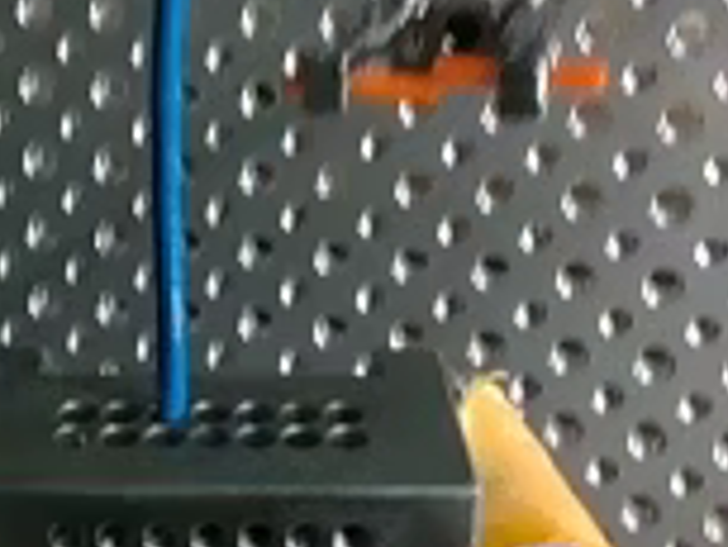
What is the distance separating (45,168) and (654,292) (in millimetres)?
159

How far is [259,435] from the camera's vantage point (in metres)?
0.117

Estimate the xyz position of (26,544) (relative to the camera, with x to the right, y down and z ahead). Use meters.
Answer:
(-0.026, 0.021, 0.109)

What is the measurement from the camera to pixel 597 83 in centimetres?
34.3

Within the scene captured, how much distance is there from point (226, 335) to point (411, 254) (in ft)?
0.179

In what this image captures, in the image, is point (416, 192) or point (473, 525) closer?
point (473, 525)

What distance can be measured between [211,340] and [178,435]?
268 millimetres

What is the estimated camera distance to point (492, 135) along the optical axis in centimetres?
35.2

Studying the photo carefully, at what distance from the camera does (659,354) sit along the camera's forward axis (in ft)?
1.201

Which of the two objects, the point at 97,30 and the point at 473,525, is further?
the point at 97,30

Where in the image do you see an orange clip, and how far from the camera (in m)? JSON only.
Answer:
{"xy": [449, 73], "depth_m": 0.348}

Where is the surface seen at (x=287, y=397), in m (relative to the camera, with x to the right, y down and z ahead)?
(-0.006, 0.011, 0.122)

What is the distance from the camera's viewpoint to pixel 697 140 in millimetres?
345

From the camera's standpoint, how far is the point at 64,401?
4.70 inches

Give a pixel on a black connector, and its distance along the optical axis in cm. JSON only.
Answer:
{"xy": [211, 435], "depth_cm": 11.6}

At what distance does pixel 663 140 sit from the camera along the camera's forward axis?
1.136 feet

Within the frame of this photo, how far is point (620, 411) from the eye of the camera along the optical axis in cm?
37.0
